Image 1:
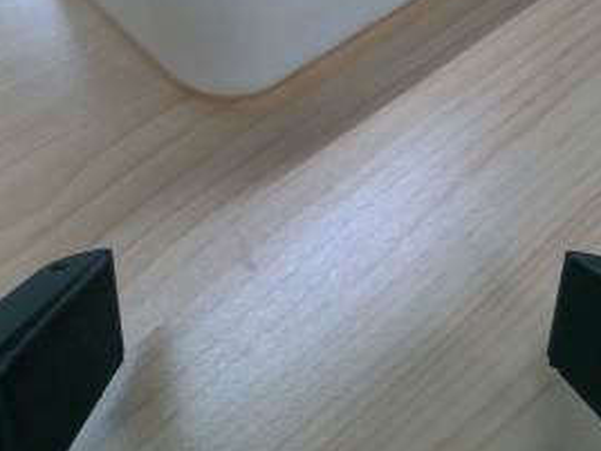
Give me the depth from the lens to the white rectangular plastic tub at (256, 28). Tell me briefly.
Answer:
Roughly 0.120 m.
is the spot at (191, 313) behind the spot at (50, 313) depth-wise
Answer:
Yes.
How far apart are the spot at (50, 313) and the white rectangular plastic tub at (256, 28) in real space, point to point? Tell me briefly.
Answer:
Roughly 0.084 m in a straight line.
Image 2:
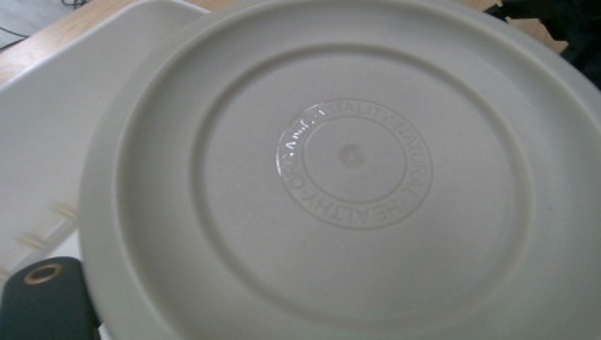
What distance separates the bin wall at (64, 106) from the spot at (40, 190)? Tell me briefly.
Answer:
Estimated: 0.056 m.
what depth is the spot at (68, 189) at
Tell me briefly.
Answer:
0.207 m, roughly.
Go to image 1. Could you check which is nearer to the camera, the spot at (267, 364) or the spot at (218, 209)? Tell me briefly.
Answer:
The spot at (267, 364) sits closer.
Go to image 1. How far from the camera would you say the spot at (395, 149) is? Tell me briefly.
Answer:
Looks like 0.140 m.
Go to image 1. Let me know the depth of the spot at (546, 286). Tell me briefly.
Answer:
Depth: 0.120 m.
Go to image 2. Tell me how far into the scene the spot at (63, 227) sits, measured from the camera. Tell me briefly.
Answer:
0.210 m.
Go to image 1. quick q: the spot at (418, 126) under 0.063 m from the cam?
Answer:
No.
